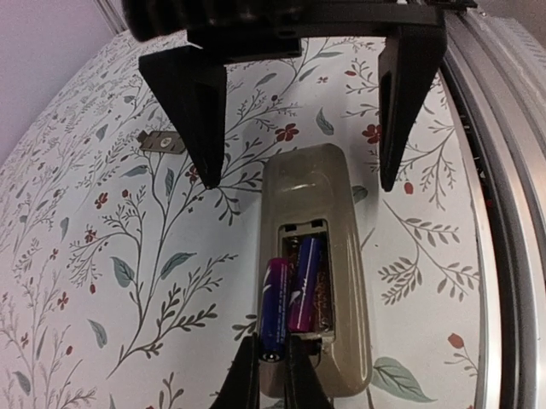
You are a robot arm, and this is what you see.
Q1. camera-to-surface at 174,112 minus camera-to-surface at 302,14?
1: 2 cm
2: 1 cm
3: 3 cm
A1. 3

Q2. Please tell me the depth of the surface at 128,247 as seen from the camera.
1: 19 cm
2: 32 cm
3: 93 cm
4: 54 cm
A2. 1

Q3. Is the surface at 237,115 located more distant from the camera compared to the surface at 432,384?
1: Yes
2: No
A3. 1

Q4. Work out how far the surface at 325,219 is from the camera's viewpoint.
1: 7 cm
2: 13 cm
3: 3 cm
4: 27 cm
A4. 2

